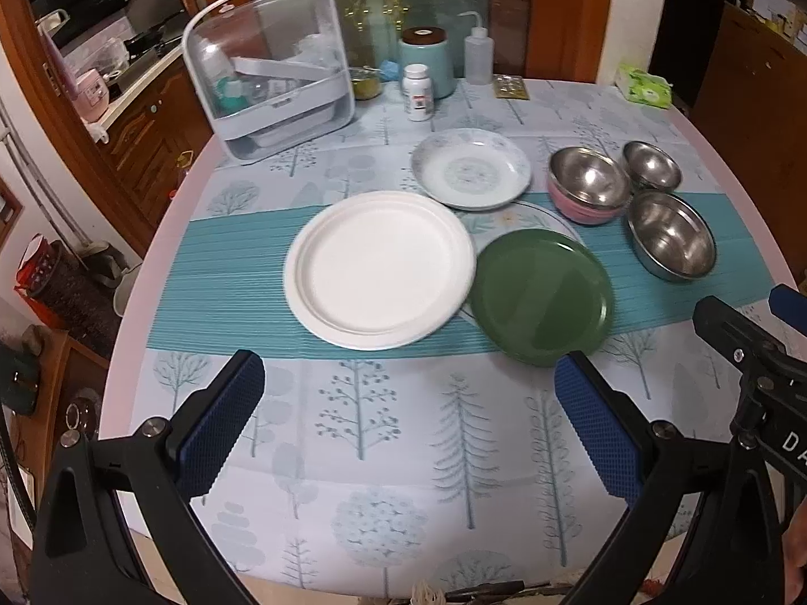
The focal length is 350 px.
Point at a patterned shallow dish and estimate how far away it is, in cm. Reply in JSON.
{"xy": [471, 175], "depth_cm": 49.7}
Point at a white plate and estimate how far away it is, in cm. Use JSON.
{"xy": [380, 268], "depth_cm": 41.6}
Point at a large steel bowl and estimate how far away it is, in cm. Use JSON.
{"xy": [672, 243], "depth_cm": 39.7}
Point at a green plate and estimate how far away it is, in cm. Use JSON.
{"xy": [541, 296], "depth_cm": 37.5}
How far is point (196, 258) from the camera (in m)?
0.453
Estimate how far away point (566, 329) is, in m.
0.350
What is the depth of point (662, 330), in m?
0.334
